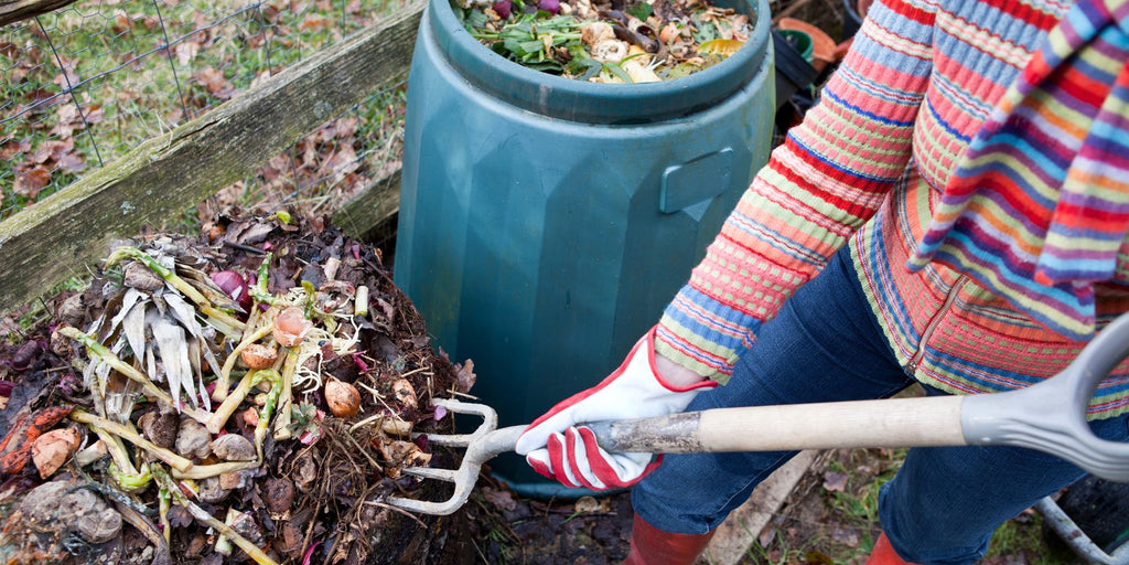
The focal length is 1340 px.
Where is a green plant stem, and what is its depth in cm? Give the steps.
Pixel: (129, 372)
Opposite edges: (62, 328), (203, 422)
Apparent size = √((203 − 62)² + (422 − 328)²) = 169 px
Physical size ≈ 19.4 cm
Depth = focal length × physical size ÷ apparent size = 1340 × 19.4 ÷ 169 = 153.8 cm
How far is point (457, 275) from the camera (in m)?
1.888
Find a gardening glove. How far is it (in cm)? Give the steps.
Pixel: (605, 404)
Opposite edges: (537, 471), (711, 381)
Apparent size = √((711 − 537)² + (471 − 381)²) = 196 px
Physical size ≈ 21.1 cm
Depth = focal length × physical size ÷ apparent size = 1340 × 21.1 ÷ 196 = 144.3 cm
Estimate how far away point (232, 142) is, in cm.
201.7
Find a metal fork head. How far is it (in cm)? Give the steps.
Pixel: (470, 462)
Opposite edges: (418, 511), (497, 413)
Apparent size = √((497 − 418)² + (511 − 413)²) = 126 px
Physical size ≈ 15.2 cm
Depth = focal length × physical size ÷ apparent size = 1340 × 15.2 ÷ 126 = 161.7 cm
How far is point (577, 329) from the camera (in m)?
1.876
